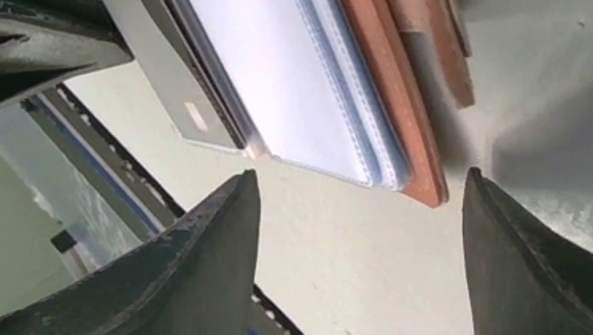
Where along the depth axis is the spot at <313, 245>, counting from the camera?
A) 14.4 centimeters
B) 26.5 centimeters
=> B
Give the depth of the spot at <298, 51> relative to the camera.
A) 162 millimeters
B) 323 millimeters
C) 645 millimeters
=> A
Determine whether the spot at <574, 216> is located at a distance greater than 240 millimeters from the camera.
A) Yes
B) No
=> B
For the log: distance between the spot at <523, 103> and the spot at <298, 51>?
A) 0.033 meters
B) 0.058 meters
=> B
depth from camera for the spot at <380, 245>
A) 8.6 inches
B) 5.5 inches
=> A
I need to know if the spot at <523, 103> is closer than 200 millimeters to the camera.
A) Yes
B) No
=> A
